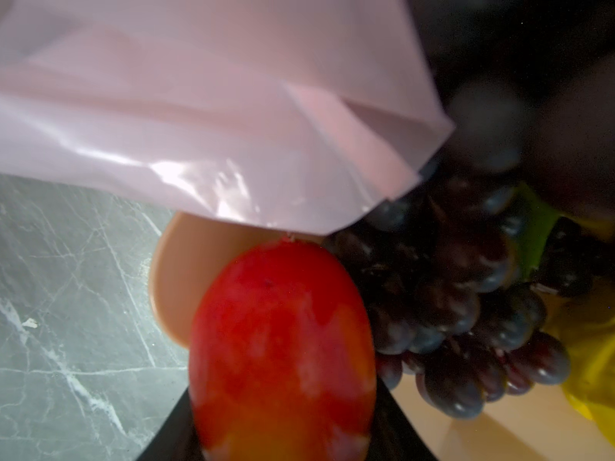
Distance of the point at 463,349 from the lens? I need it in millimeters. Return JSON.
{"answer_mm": 96}
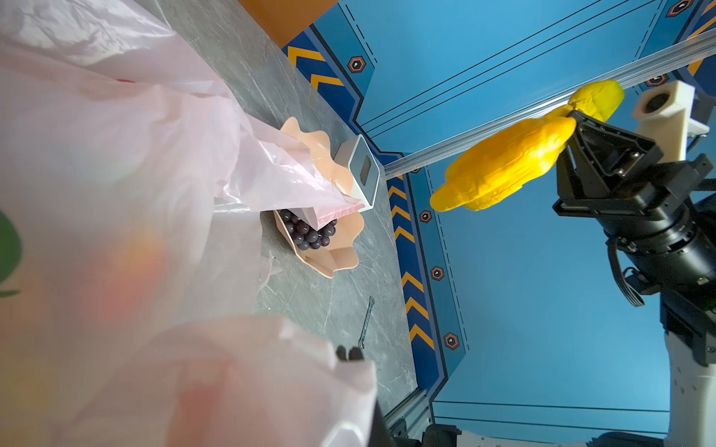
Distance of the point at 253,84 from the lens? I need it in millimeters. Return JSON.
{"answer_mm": 436}
